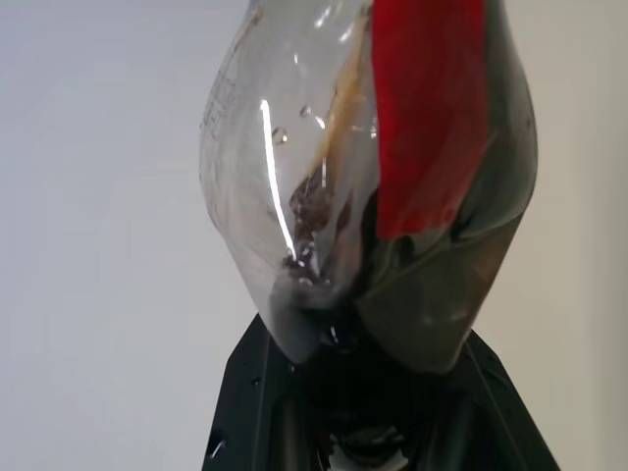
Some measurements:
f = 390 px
Prompt: Tell me the distance from the viewpoint to the surface at <417, 454>.
(1) 1.7 centimeters
(2) 3.4 centimeters
(3) 6.5 centimeters
(4) 0.9 centimeters
Response: 3

Prompt: Tell me the distance from the viewpoint to the surface at <446, 383>.
(1) 6.9 centimeters
(2) 1.5 centimeters
(3) 2.5 centimeters
(4) 4.2 centimeters
Response: 1

Prompt: Tell me the distance from the viewpoint to the surface at <487, 364>.
(1) 4.0 centimeters
(2) 7.3 centimeters
Response: 2

